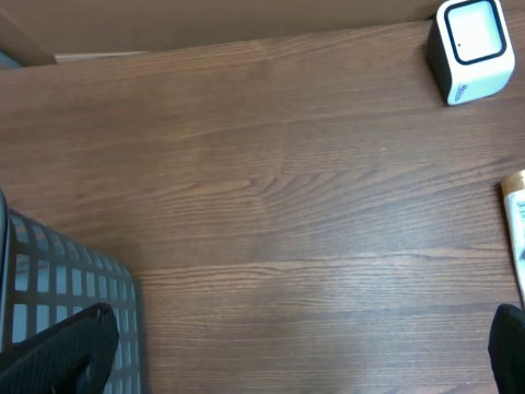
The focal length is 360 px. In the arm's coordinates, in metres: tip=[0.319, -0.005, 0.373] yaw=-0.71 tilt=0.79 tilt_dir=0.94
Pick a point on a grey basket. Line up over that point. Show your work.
Grey basket: pixel (25, 277)
Spot straight below the gripper: (319, 321)
Gap right in the picture ≈ -0.220 m
Gap up in the picture ≈ 0.029 m
Picture right, in the arm's axes = (cos(yaw), sin(yaw)) = (cos(-0.71), sin(-0.71)) = (0.758, -0.652)
Picture up, in the arm's axes = (-sin(yaw), cos(yaw)) = (0.652, 0.758)
Move = gap right × picture right + gap up × picture up = -0.220 × (0.758, -0.652) + 0.029 × (0.652, 0.758) = (-0.148, 0.165) m
Target = tip + move = (0.319, -0.005) + (-0.148, 0.165) = (0.171, 0.160) m
Distance to move = √((-0.148)² + 0.165²) = 0.222 m
Lined up before the move (within 0.02 m)? 0.222 ≥ 0.02, so no
